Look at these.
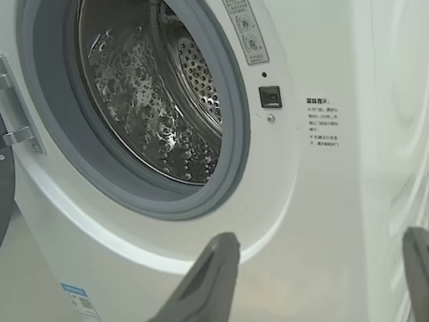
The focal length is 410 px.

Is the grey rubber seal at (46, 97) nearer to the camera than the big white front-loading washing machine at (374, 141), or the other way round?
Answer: the big white front-loading washing machine
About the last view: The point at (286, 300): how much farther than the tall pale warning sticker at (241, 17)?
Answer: about 4.5 in
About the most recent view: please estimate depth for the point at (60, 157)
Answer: about 26.1 in
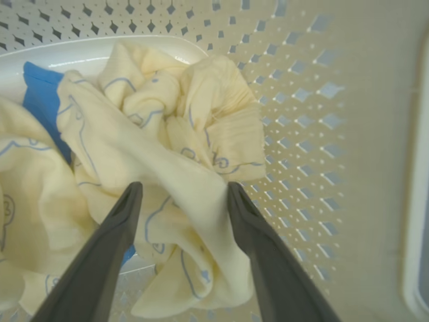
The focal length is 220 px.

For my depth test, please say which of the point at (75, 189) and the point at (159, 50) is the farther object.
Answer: the point at (159, 50)
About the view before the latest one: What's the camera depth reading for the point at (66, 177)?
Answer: about 26.5 in
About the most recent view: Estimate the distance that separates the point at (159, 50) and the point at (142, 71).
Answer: about 0.9 in
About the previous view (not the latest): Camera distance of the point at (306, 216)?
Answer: about 17.0 in
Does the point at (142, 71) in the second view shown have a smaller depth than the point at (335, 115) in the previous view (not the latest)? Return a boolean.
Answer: true
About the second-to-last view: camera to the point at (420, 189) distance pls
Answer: about 25.1 in
